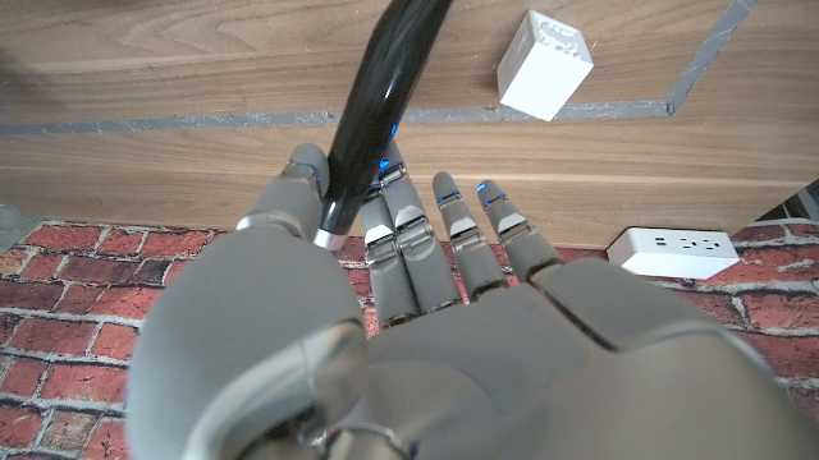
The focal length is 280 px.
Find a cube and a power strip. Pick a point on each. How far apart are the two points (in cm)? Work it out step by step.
Cube: at (544, 60), depth ≈ 23.2 cm
Power strip: at (675, 249), depth ≈ 43.5 cm
Difference in the image plane ≈ 33.6 cm
Depth difference = 43.5 − 23.2 = 20.3 cm
Total distance = √(difference in the image plane² + depth difference²) = √(33.6² + 20.3²) = 39.3 cm
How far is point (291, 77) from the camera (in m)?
0.33
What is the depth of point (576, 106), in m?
0.31
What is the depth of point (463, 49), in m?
0.28
